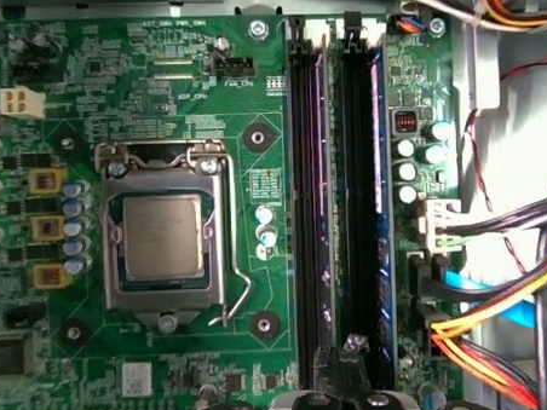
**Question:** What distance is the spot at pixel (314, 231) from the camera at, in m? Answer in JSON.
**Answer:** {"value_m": 0.19}

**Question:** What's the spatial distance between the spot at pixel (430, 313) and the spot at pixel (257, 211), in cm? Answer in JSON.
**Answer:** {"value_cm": 8}

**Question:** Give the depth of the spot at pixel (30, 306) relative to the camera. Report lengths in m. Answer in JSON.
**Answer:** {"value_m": 0.20}

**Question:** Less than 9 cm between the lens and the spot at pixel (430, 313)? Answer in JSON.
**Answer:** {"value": false}

